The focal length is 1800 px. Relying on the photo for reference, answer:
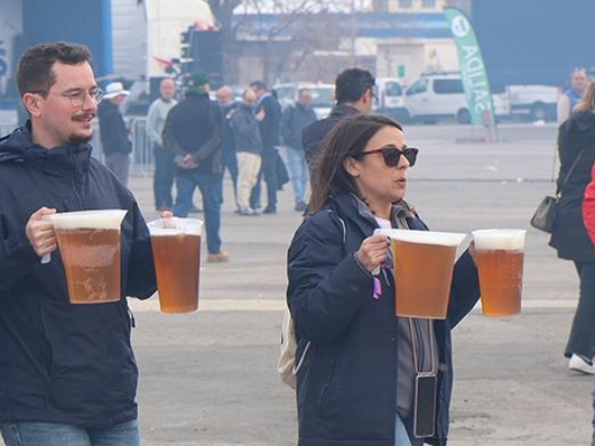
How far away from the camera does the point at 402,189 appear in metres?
4.85

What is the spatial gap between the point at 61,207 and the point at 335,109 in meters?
6.15

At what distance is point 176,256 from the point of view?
457 cm

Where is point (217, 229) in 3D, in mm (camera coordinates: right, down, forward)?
(-770, 60, 17418)

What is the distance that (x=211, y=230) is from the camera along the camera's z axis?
17.4 meters

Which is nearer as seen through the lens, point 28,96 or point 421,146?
point 28,96

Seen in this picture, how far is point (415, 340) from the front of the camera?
4.82 metres

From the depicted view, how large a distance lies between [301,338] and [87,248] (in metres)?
0.76

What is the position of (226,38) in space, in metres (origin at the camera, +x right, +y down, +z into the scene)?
(-2.89, -7.54, 73.83)

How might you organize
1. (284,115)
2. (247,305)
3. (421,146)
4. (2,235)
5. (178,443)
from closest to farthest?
(2,235)
(178,443)
(247,305)
(284,115)
(421,146)

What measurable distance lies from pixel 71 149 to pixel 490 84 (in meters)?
48.4

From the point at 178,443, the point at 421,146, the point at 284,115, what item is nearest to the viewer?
the point at 178,443

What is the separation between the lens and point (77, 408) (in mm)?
4521

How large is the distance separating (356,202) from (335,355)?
16.7 inches

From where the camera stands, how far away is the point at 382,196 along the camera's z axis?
15.9ft

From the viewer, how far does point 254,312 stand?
13.6 meters

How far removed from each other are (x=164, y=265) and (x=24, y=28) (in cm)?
2859

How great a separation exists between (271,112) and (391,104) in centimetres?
4047

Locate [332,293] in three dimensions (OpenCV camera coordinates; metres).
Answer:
(0.09, 0.18, 4.60)

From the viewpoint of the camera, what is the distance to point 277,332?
12486 millimetres

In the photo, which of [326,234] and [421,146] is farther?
[421,146]

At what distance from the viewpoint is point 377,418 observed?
470cm
